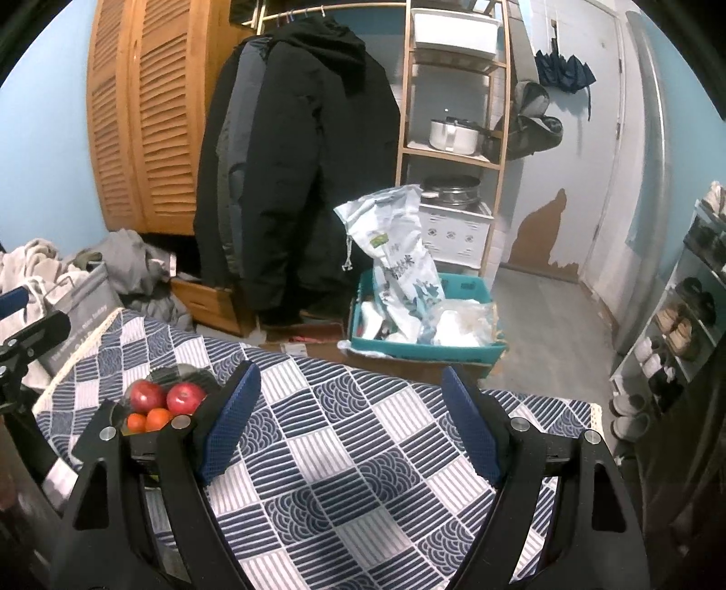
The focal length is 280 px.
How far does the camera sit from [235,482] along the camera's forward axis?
0.961ft

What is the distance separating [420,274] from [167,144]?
0.836 meters

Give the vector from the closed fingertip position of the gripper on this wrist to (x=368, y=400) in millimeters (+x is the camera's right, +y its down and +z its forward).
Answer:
(26, 134, 298)

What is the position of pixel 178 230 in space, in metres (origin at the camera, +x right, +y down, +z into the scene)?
(-0.580, -0.211, 0.796)

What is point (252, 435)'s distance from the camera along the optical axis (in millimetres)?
362

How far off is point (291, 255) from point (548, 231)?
1.508 metres

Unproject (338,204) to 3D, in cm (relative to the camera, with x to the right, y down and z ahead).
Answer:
(-2.8, -20.3, 61.3)

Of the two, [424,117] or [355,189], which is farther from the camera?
[424,117]

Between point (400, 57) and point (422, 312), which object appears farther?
point (400, 57)

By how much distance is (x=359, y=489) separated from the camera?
0.318 m

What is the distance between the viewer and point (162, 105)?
54.8 cm

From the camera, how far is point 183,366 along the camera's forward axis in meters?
0.464

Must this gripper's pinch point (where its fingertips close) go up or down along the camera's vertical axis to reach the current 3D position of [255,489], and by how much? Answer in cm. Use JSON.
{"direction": "down", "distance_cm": 21.7}

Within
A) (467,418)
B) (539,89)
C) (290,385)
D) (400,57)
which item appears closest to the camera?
(467,418)

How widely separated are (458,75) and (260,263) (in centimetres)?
90.9

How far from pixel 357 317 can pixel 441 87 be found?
0.840 m

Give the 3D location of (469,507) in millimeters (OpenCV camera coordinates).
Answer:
(169, 304, 285)

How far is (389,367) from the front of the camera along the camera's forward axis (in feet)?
1.982

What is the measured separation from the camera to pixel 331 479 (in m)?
0.326

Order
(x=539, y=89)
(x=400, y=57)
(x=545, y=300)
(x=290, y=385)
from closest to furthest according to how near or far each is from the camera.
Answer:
(x=290, y=385) → (x=539, y=89) → (x=400, y=57) → (x=545, y=300)

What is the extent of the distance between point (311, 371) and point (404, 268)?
0.324m

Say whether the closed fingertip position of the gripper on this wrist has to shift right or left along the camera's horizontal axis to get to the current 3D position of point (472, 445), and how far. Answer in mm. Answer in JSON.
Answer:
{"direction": "right", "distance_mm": 40}

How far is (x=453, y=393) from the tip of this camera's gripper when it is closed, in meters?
0.049

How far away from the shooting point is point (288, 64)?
1.491 feet

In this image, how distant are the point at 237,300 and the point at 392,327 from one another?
56.8cm

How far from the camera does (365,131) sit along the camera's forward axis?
2.093 feet

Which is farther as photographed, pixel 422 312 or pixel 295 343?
pixel 295 343
